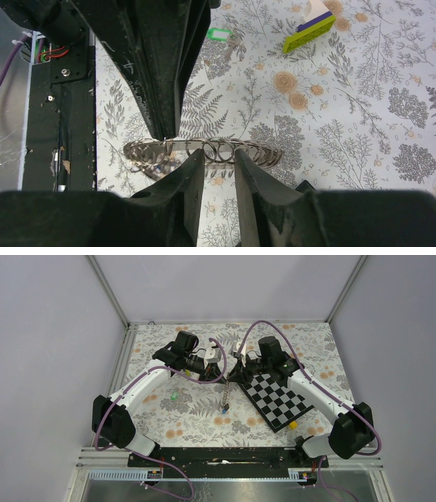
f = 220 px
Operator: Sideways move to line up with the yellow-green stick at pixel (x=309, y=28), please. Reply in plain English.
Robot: Seen from the wrist camera, the yellow-green stick at pixel (x=309, y=28) is offset from the fingertips by 15.0 centimetres right.
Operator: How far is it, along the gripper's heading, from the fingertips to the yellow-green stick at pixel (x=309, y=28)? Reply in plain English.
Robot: The forward distance from the fingertips along the gripper's pointing direction to the yellow-green stick at pixel (x=309, y=28) is 28.2 centimetres.
